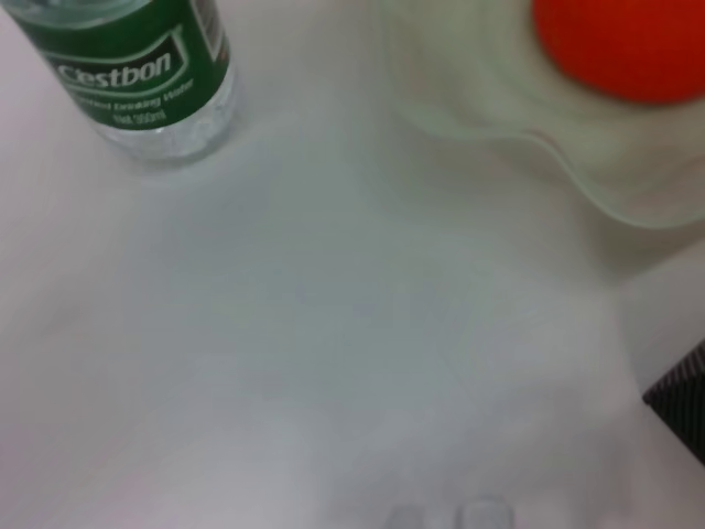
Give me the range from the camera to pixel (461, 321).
The z-distance from the camera to pixel (461, 321) is 23.5 cm.

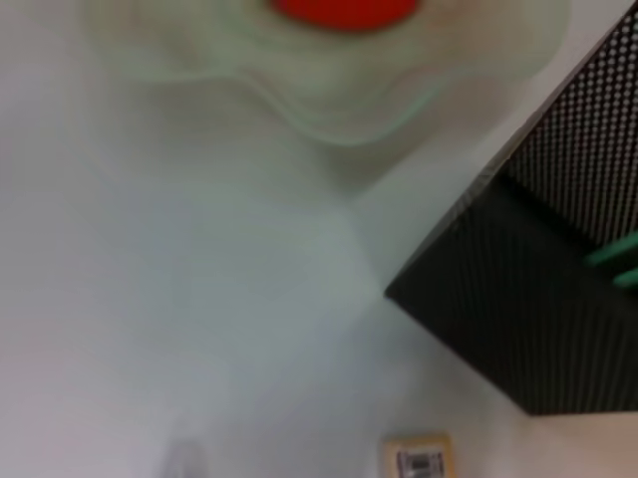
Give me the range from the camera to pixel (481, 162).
The z-distance from the camera to pixel (481, 162) is 25.2 cm.

